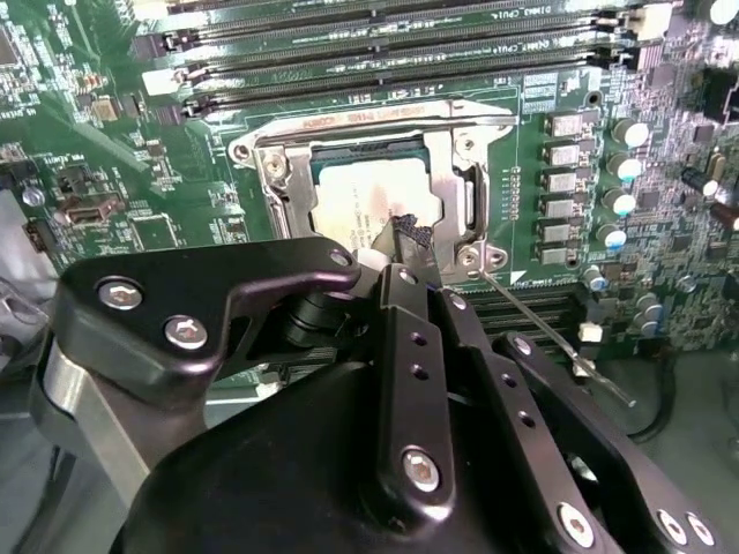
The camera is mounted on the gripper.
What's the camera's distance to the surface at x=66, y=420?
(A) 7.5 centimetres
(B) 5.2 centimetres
A
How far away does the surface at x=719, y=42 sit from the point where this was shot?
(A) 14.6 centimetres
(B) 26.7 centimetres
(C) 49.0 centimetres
A
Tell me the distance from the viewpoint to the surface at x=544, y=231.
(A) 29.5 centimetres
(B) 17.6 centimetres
B
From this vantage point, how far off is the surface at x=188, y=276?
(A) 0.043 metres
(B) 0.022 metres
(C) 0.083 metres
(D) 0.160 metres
C
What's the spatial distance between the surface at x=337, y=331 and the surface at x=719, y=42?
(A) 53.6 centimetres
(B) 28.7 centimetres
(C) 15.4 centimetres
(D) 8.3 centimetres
C
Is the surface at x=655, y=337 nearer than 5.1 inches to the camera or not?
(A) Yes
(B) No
B
